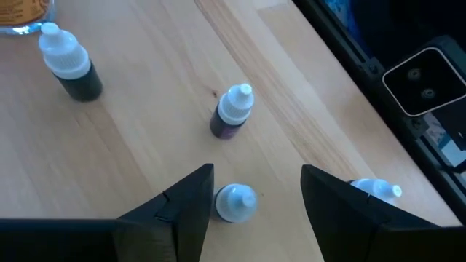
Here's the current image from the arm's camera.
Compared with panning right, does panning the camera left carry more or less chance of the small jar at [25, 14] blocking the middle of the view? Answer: more
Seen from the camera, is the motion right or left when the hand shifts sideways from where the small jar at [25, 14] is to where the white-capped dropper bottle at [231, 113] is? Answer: right
